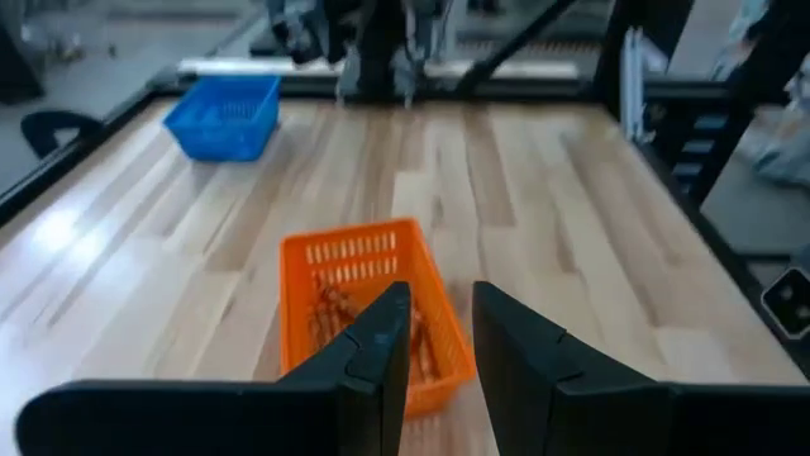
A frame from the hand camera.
**So is the orange basket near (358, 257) left of the fingers, or right of them?**
left

**How much further along its pointing direction must the tool tip go to reach the level of the orange basket? Report lengths in mm. Roughly is fine. Digits only.**
225

